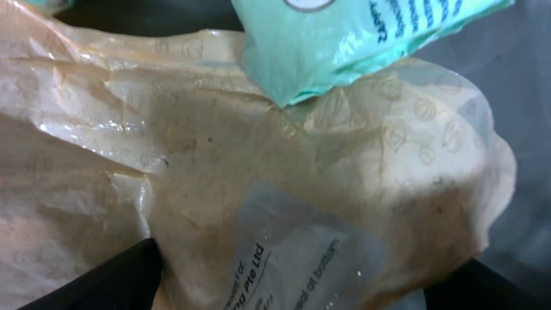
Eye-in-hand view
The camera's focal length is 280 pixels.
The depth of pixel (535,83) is 3.5 inches.
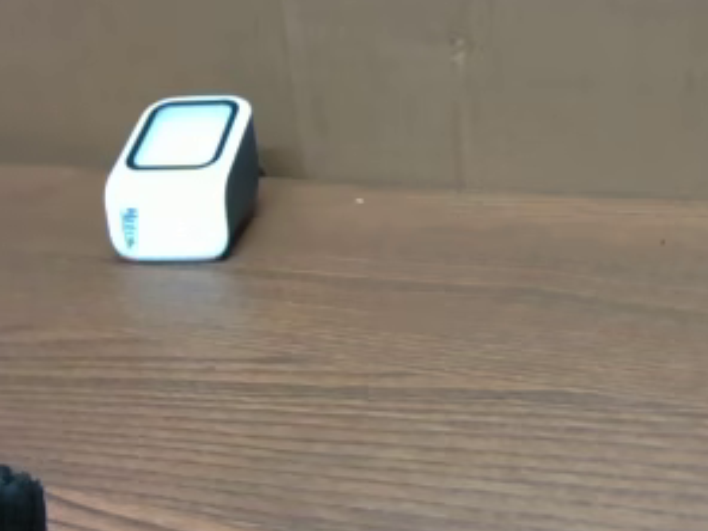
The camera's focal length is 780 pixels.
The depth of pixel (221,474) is 14.9 inches.
